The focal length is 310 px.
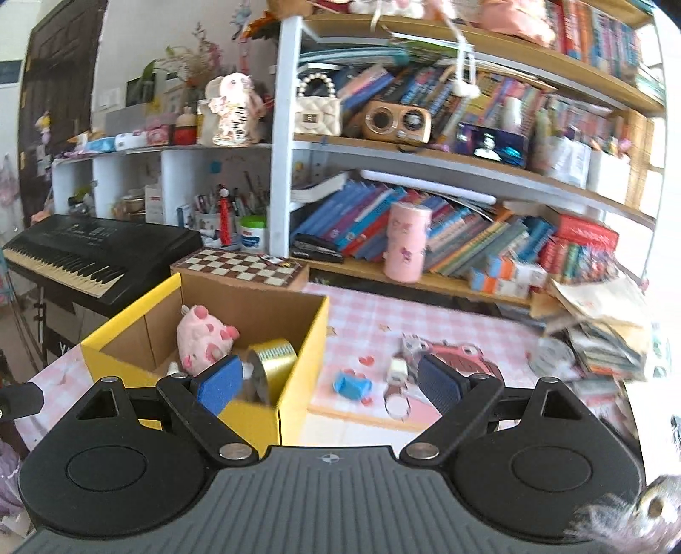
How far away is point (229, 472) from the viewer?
0.050 meters

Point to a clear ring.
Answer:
(553,356)

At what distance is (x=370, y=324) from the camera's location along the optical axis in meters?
0.576

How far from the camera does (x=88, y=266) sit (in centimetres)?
65.5

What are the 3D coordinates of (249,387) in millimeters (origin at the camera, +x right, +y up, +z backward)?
(-94, -125, -357)

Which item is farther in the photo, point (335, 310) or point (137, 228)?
point (137, 228)

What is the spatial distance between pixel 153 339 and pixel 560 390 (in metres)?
0.450

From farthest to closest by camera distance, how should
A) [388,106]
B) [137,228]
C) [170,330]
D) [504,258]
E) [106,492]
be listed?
[137,228]
[504,258]
[388,106]
[170,330]
[106,492]

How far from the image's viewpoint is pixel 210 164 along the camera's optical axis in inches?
39.18

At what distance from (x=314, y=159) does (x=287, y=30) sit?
408 mm

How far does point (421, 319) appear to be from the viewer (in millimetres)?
606

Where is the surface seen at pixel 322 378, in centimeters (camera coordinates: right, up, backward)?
(-0.7, -13.4, -43.4)

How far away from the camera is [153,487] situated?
0.041 m

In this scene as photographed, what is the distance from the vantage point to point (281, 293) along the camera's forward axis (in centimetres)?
42.0

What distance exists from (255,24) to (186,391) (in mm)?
804

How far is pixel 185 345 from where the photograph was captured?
388 millimetres

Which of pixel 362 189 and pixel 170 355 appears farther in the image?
pixel 362 189

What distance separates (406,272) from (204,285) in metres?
0.411
